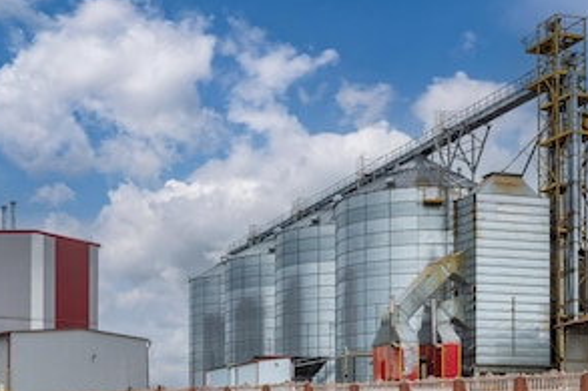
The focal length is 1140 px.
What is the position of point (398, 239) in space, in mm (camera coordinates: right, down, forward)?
(6259, 2670, 68767)

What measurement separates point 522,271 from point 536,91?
11.6 m

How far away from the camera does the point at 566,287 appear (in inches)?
2638

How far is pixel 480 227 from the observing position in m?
65.7

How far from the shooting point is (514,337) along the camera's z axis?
64765 mm

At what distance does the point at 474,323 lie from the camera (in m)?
64.4

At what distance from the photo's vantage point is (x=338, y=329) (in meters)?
71.7

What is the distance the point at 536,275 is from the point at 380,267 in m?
9.26

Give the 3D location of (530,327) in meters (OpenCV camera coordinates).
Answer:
(13.45, 7.55, 65.20)

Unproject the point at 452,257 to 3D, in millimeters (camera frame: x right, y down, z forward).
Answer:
(9228, 3645, 66791)

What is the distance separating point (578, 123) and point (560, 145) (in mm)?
1647

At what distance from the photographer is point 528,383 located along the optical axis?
2983cm

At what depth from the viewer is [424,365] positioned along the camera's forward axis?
61.4 m

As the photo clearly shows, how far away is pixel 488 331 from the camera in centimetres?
6428

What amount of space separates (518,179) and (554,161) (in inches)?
109

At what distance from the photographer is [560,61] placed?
68727 mm

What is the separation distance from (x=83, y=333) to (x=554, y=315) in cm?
3031

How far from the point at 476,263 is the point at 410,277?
4.61 metres
